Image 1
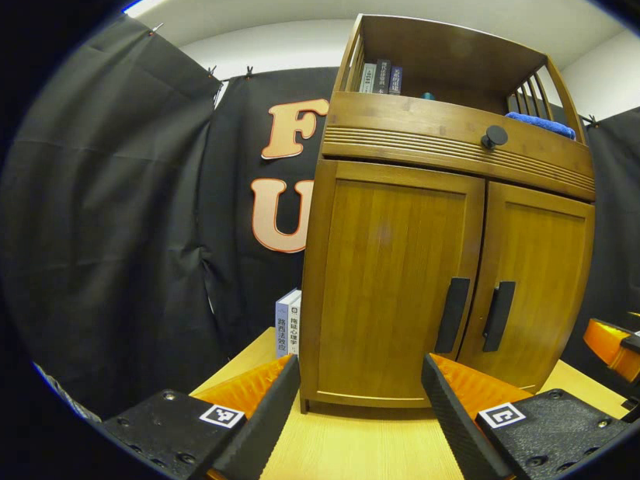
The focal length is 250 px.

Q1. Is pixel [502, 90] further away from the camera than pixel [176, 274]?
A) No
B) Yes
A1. A

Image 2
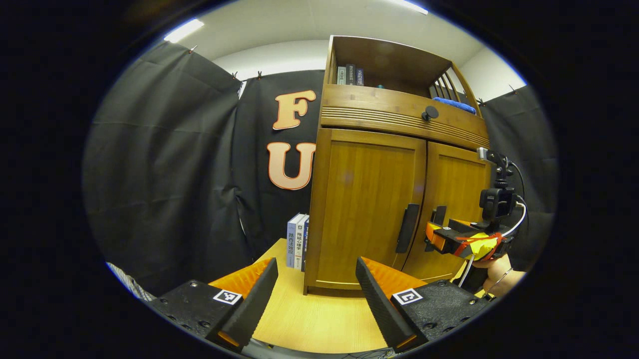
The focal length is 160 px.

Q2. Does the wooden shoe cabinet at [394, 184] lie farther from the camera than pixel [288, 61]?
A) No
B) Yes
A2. A

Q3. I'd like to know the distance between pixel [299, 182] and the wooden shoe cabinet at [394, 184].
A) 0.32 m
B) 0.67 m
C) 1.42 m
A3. B

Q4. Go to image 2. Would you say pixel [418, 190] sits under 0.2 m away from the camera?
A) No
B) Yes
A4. A

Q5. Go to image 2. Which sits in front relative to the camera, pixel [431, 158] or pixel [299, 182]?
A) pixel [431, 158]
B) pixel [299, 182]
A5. A

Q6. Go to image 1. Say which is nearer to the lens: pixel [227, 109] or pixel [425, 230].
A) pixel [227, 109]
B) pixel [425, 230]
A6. B

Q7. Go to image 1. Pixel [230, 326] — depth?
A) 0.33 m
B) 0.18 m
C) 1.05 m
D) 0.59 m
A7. C

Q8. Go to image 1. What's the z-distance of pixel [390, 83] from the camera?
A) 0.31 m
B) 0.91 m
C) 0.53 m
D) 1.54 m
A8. C

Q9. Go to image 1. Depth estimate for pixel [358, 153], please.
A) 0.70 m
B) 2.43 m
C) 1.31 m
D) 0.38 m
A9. D

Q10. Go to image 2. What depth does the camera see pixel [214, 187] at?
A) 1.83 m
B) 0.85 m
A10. B

